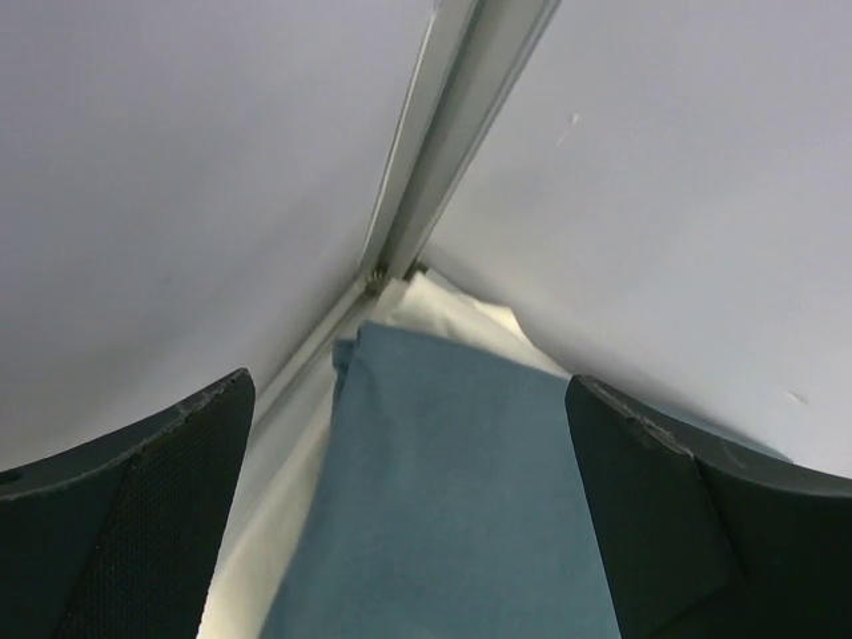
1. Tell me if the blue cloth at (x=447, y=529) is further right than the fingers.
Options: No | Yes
Yes
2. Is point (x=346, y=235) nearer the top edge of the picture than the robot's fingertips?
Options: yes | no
yes
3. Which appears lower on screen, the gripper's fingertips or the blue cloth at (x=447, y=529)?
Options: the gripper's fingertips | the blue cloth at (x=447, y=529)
the blue cloth at (x=447, y=529)
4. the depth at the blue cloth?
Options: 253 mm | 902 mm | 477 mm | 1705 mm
253 mm
